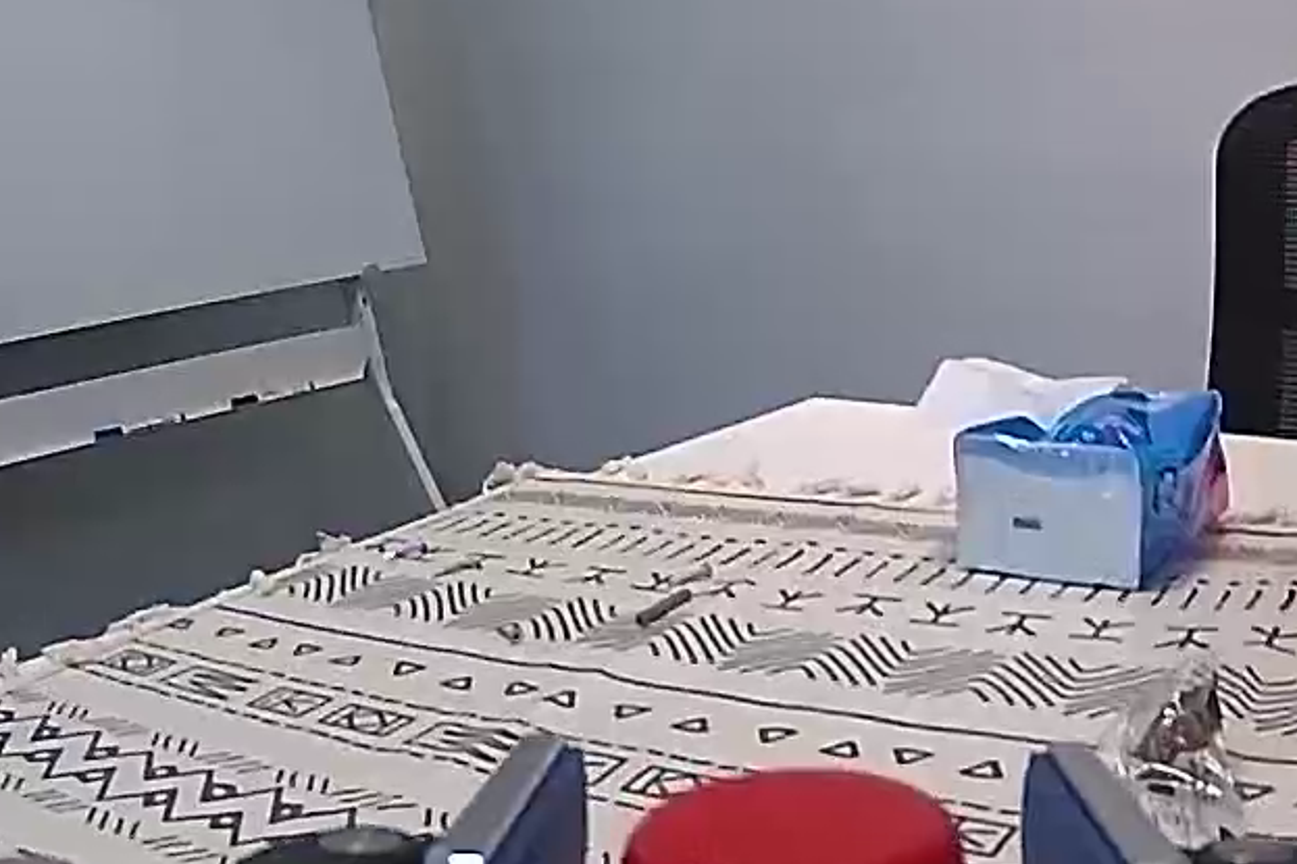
At a 200 millimeters opening, is the blue tissue box at <1102, 498> too wide for the gripper fingers? No.
what sideways direction should the blue tissue box at <1102, 498> move in to be centred in the image horizontally? Left.
